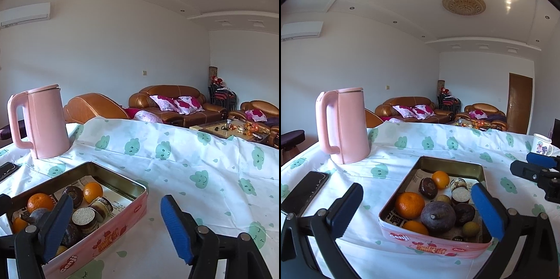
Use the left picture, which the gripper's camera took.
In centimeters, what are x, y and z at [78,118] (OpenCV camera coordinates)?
(-62.0, -22.7, 154.0)

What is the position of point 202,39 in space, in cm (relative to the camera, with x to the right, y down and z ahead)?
(189.9, -285.3, 361.2)

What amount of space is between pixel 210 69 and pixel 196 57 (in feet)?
2.537

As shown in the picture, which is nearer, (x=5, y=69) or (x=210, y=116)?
(x=5, y=69)

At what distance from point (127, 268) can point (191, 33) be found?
4.545 meters

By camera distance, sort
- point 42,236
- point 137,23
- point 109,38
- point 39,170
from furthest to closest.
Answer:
point 137,23, point 109,38, point 39,170, point 42,236

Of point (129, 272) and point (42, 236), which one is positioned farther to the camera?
point (129, 272)

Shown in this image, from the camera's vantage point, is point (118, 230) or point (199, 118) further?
point (199, 118)

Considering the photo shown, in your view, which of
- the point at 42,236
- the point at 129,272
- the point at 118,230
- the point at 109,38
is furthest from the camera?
the point at 109,38

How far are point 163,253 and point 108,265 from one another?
0.073 meters

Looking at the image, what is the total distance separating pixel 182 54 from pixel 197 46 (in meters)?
0.768

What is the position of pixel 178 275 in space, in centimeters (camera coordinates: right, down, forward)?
(5.6, 16.0, 13.4)

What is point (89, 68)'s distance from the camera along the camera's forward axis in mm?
2270

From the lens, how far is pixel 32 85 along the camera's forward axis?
1.817 m

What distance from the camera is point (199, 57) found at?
3.672m

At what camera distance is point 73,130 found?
539 mm

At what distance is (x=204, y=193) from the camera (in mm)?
283

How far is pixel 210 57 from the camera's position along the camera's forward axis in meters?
3.972

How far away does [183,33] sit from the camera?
124.60 inches

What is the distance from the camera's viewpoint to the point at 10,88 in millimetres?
1602

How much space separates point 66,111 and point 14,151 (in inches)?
58.75

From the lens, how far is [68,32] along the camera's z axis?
1.877 meters

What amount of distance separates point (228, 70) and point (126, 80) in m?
3.059
